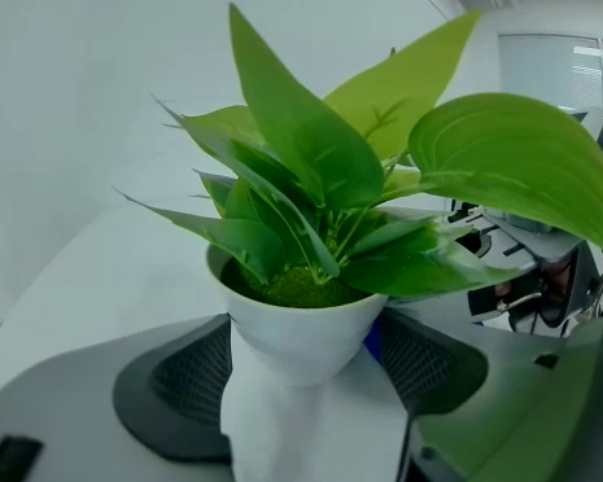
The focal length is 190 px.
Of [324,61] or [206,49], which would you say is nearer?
[206,49]

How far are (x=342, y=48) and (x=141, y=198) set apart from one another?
97.2cm

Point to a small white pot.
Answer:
[302,328]

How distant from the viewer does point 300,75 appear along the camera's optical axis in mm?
583

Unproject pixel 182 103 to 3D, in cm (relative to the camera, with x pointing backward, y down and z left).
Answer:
(-45.8, -41.3, 36.6)

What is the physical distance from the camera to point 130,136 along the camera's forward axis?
42.4 centimetres

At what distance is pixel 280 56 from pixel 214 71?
0.808 feet

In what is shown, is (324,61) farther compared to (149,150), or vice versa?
(324,61)

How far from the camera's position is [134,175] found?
1.555 feet

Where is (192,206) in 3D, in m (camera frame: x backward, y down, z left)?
(-0.598, -0.110, 0.364)

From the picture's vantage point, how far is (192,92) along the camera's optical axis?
45.8cm

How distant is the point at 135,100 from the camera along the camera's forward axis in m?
0.39

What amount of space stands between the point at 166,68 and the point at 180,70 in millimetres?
45

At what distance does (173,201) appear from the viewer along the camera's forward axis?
56.3 cm

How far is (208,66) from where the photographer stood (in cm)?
44.1

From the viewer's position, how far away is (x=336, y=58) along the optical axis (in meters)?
0.61

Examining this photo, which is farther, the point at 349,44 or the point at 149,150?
the point at 349,44
